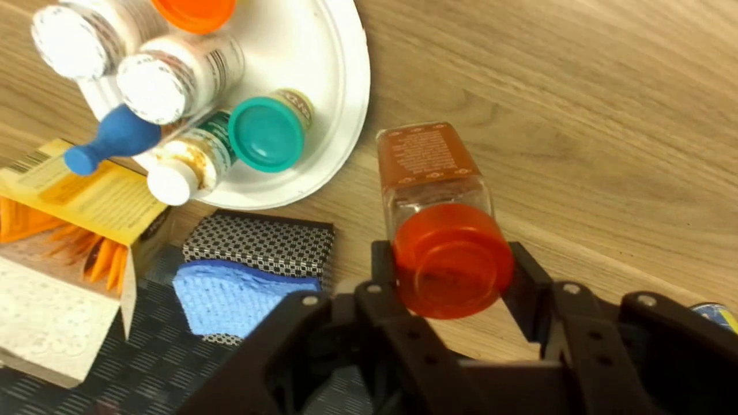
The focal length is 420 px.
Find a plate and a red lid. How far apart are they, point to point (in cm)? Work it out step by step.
Plate: pixel (301, 36), depth ≈ 29.2 cm
Red lid: pixel (450, 245), depth ≈ 14.0 cm
Offset in the image plane ≈ 15.1 cm
Depth offset = 29.2 − 14.0 = 15.2 cm
Straight-line distance = √(offset in the image plane² + depth offset²) = √(15.1² + 15.2²) = 21.4 cm
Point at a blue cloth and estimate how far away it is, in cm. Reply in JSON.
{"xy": [229, 293], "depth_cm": 32.2}
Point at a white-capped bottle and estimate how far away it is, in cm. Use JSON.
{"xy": [183, 71], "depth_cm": 24.0}
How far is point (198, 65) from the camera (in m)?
0.25
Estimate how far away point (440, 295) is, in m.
0.15
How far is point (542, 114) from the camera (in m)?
0.30
